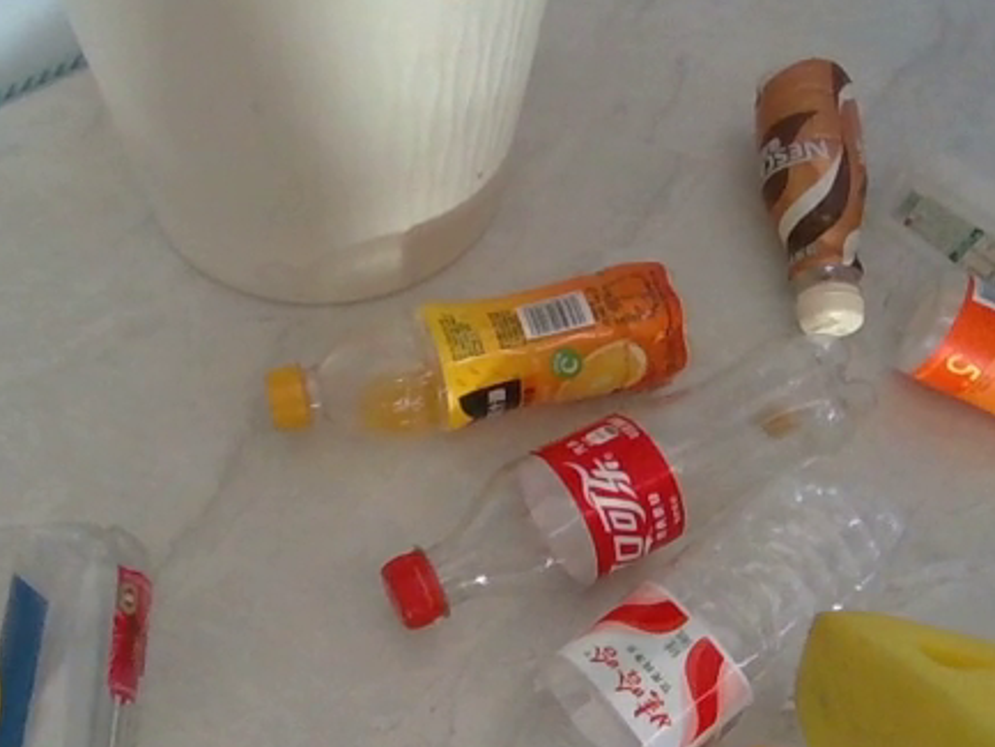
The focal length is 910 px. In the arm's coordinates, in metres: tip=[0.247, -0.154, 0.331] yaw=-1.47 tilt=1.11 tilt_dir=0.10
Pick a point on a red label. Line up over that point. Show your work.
Red label: pixel (619, 479)
Where the gripper would land: below the image
Offset right in the image ≈ 0.095 m
Offset up in the image ≈ 0.148 m
Image right, in the arm's axes = (cos(yaw), sin(yaw)) = (cos(-1.47), sin(-1.47)) = (0.101, -0.995)
Image up, in the arm's axes = (-sin(yaw), cos(yaw)) = (0.995, 0.101)
Move = offset right × image right + offset up × image up = 0.095 × (0.101, -0.995) + 0.148 × (0.995, 0.101) = (0.157, -0.080) m
Goal = tip + move = (0.247, -0.154) + (0.157, -0.080) = (0.404, -0.234) m
Length of the move = √(0.157² + (-0.080)²) = 0.176 m
Lined up to begin with (within 0.02 m)? 0.176 ≥ 0.02, so no
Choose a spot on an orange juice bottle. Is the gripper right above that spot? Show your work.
Orange juice bottle: pixel (451, 364)
Where the gripper would land: below the image
Offset right in the image ≈ 0.028 m
Offset up in the image ≈ 0.207 m
Image right, in the arm's axes = (cos(yaw), sin(yaw)) = (cos(-1.47), sin(-1.47)) = (0.101, -0.995)
Image up, in the arm's axes = (-sin(yaw), cos(yaw)) = (0.995, 0.101)
Move = offset right × image right + offset up × image up = 0.028 × (0.101, -0.995) + 0.207 × (0.995, 0.101) = (0.209, -0.007) m
Goal = tip + move = (0.247, -0.154) + (0.209, -0.007) = (0.456, -0.161) m
Length of the move = √(0.209² + (-0.007)²) = 0.209 m
Lined up (within 0.02 m)? 0.209 ≥ 0.02, so no
